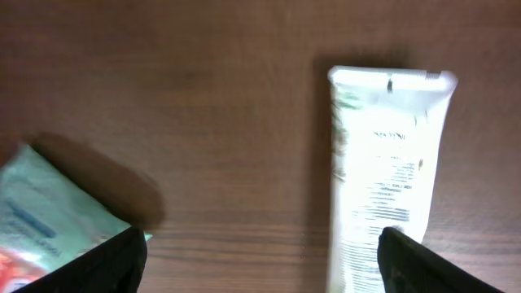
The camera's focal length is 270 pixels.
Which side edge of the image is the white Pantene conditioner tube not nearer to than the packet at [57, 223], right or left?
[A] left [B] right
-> [A]
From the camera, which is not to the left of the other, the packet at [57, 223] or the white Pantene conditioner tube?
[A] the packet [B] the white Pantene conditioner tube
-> [B]
